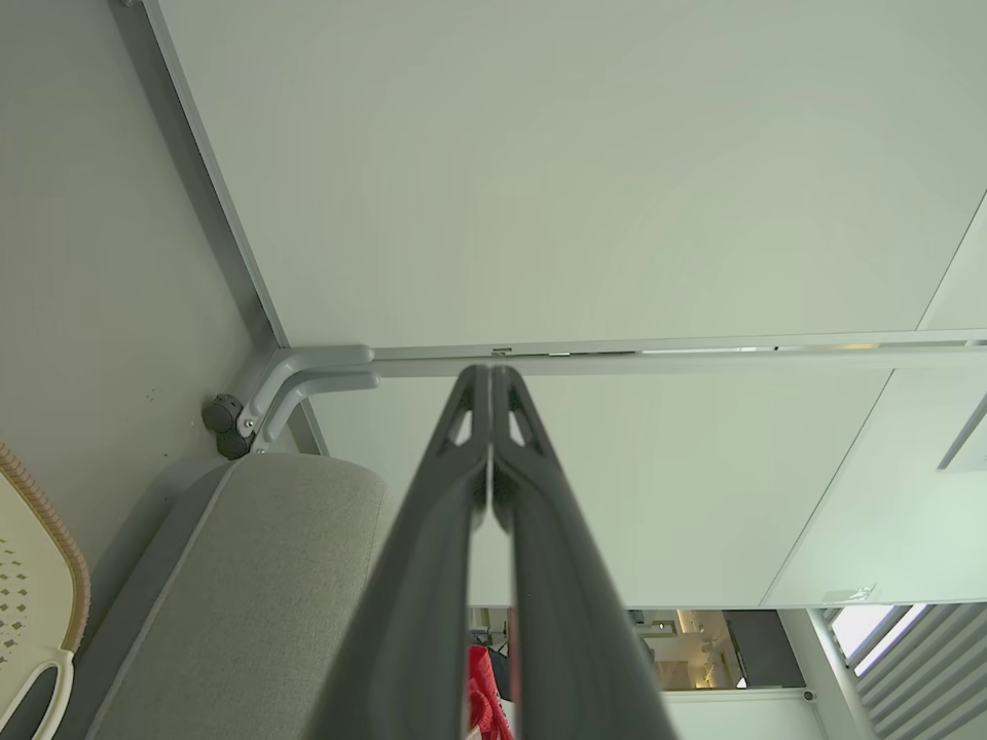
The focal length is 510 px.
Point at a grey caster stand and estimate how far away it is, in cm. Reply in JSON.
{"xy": [312, 371], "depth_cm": 97.6}
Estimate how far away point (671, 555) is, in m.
1.335
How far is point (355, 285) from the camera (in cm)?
87.0
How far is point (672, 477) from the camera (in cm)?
113.9
